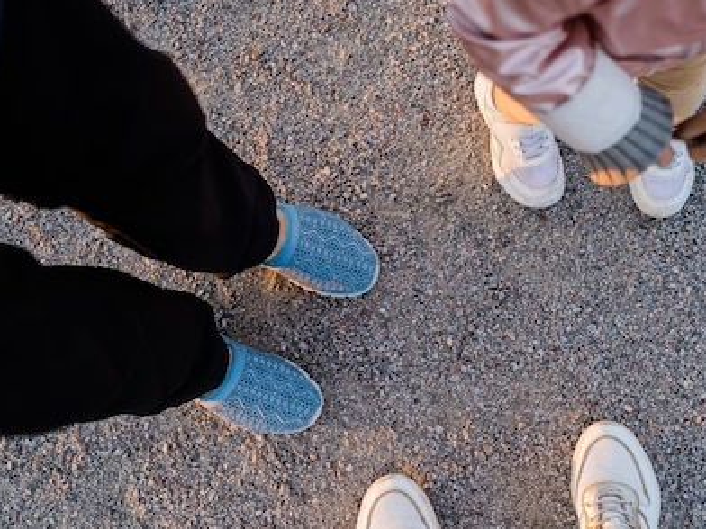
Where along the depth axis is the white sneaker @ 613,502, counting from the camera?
126.7 centimetres

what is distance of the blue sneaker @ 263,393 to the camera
125.3 centimetres

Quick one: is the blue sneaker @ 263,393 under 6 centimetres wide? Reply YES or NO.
NO

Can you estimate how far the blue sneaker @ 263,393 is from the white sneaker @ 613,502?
47.2 centimetres

